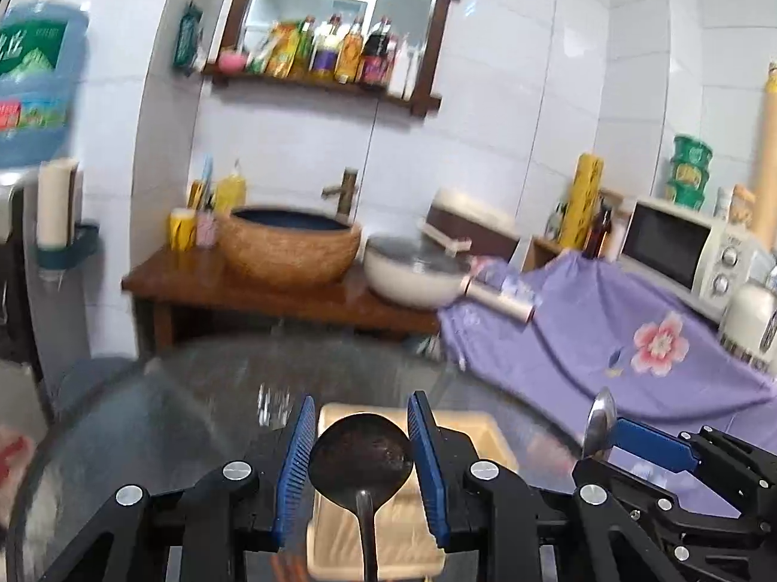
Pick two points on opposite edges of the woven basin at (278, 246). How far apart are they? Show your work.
Physical span ≈ 34.8 cm
Opposite edges: (218, 239), (354, 257)
Span in the image = sqrt((354 - 218)^2 + (257 - 239)^2) = 137 px
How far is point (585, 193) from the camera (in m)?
1.064
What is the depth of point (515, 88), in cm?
107.5
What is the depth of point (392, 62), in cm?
93.8
